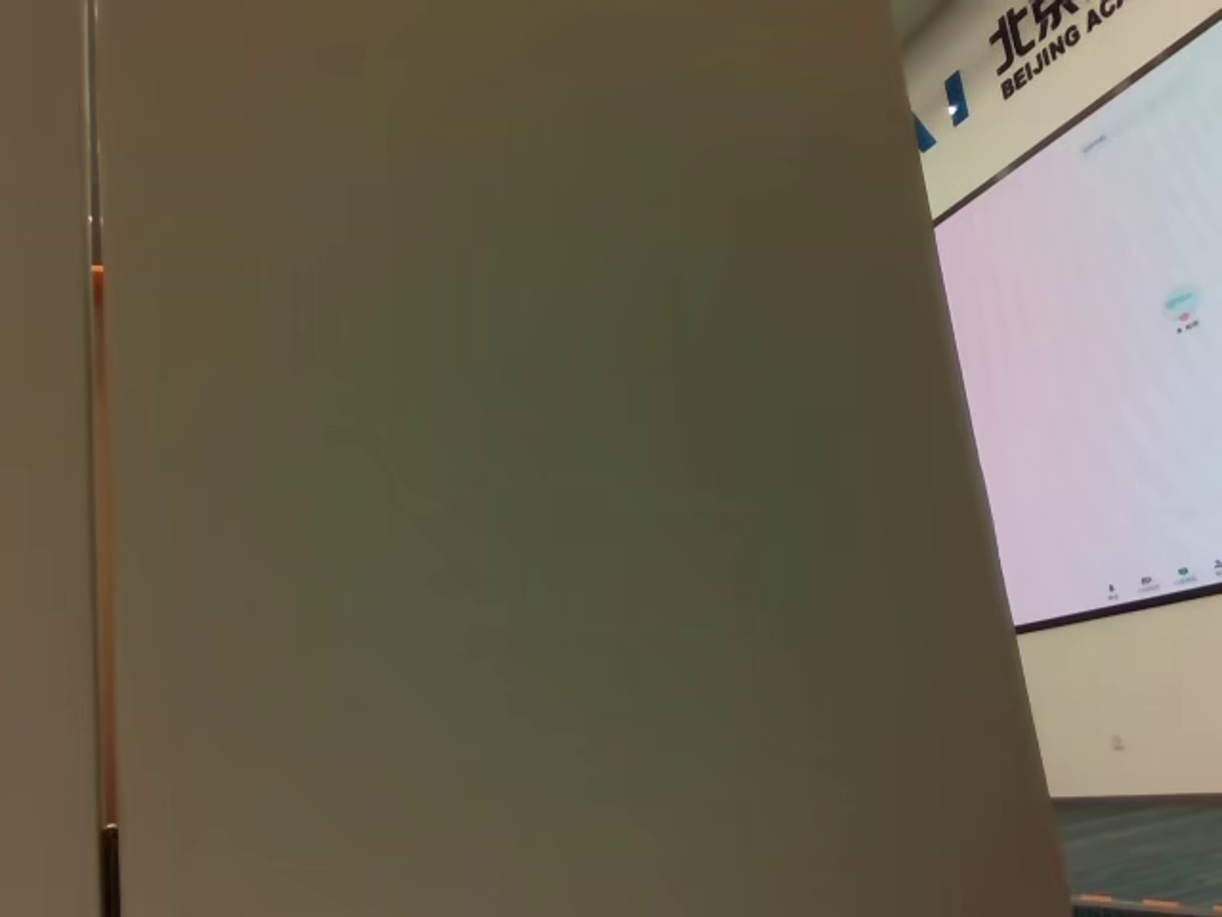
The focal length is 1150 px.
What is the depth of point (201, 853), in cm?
40.4
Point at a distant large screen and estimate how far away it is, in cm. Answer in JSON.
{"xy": [1108, 363], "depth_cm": 336.6}
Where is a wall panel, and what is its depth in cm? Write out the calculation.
Position in the image: (495, 461)
Edge pixels: (113, 458), (974, 458)
Size in pixels = 974 - 113 = 861 px
Actual size ≈ 36.0 cm
Depth = focal length × actual size / size in pixels = 1150 × 36.0 / 861 = 48.1 cm
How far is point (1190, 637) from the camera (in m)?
3.165
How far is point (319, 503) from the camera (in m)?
0.429
